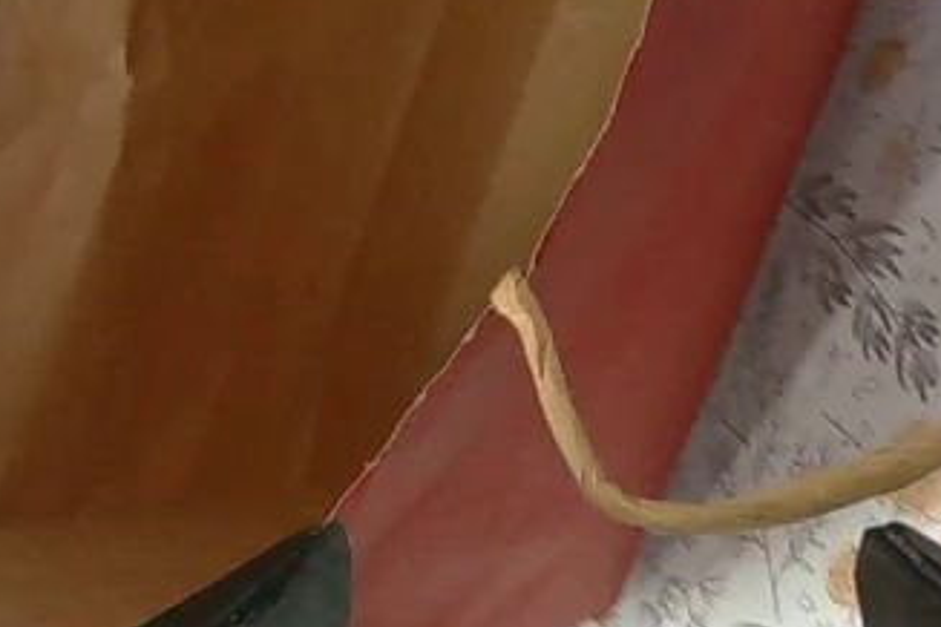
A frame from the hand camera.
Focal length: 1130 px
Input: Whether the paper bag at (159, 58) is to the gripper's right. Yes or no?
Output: no
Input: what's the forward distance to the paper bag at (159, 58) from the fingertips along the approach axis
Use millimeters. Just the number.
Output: 164
